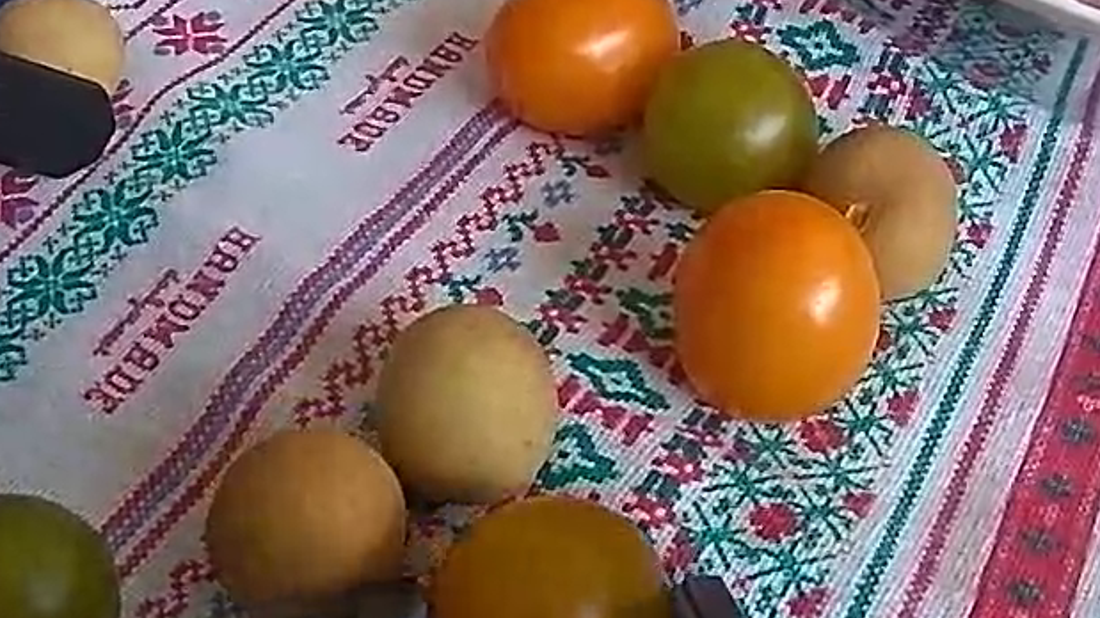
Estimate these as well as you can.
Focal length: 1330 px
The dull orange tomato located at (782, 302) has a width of 3 centimeters.
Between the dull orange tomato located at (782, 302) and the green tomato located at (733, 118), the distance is 5 centimeters.
